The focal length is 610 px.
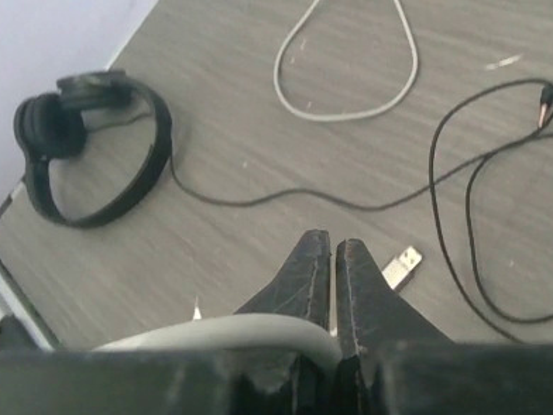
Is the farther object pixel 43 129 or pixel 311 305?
pixel 43 129

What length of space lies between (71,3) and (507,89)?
536 mm

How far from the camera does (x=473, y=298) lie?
360mm

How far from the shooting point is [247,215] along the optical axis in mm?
492

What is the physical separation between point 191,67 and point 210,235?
0.197 meters

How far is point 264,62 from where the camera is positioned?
553 mm

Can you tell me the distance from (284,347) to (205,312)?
15.91 inches

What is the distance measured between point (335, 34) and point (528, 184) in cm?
22.8

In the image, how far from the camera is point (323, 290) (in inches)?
4.22

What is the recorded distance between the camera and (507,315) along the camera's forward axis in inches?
13.51

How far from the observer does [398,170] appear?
426 millimetres

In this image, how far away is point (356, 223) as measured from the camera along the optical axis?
42.9 cm

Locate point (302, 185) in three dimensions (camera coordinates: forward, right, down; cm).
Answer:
(47.0, 2.1, -1.7)

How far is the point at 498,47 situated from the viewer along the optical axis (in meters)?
0.417

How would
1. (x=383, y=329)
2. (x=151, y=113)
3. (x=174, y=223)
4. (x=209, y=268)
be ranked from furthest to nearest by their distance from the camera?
(x=151, y=113)
(x=174, y=223)
(x=209, y=268)
(x=383, y=329)

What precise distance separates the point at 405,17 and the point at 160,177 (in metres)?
0.260

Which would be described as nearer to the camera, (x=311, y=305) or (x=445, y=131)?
(x=311, y=305)

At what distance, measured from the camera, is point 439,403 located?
3.2 centimetres

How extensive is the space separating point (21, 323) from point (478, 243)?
431 mm

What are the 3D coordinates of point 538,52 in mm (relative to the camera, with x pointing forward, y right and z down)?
(396, 179, -106)

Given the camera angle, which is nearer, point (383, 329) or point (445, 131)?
point (383, 329)

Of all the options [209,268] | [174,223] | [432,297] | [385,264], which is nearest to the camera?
[432,297]

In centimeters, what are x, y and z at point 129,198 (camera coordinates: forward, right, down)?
(56.3, -12.9, -0.9)
